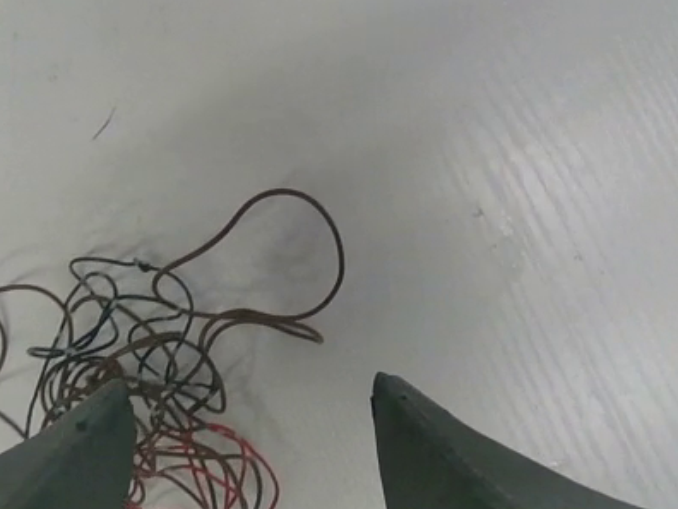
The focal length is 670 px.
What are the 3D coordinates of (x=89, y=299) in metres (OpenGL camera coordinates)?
(-0.095, -0.017, -0.245)

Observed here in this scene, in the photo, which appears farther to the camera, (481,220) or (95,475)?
(481,220)

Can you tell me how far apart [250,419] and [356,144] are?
0.106m

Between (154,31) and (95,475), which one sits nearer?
(95,475)

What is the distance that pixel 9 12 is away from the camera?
23.7 centimetres

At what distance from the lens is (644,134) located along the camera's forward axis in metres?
0.219

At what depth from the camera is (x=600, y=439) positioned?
231 mm

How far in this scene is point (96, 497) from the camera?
0.105 metres

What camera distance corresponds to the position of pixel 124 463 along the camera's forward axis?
0.128 meters

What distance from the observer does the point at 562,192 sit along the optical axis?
22.3cm

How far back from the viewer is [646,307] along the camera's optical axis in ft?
0.736

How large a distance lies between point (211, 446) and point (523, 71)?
0.553 ft

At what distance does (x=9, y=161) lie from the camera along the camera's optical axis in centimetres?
24.3

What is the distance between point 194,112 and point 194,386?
99mm

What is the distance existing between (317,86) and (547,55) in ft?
0.234

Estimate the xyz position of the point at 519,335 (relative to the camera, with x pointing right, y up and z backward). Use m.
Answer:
(0.059, -0.027, -0.230)

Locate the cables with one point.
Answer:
(146,347)
